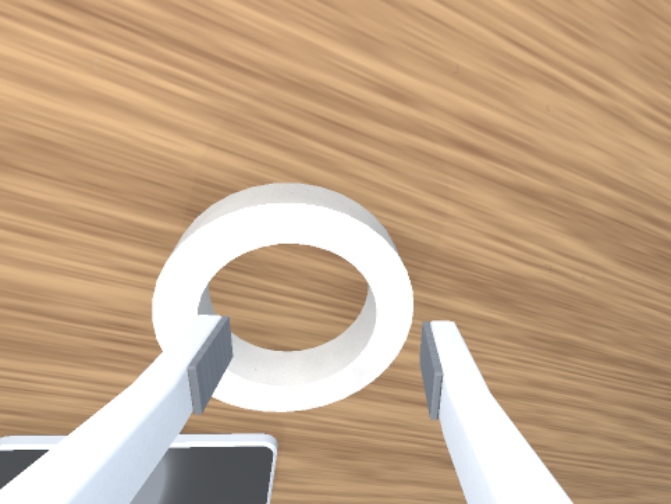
Q1. The spot at (103, 42) or the phone seen at (178, 478): which one is farther away from the camera?
A1. The phone seen at (178, 478)

Q2. Can you tell me whether the spot at (352, 255) or the spot at (59, 419) is closer to the camera?
A2. The spot at (352, 255)

Q3. how far is it the phone seen at (178, 478) to the spot at (570, 327)
[centimetres]
A3. 24.3 cm

Q4. distance from camera to the spot at (52, 235) (centimetres)?
A4. 17.5 cm

Q5. Distance of the spot at (52, 235) relative to the spot at (237, 265) (centimetres)?
A5. 7.3 cm

Q6. What depth does the camera see the spot at (570, 327) at (centimetres)?
A6. 22.5 cm

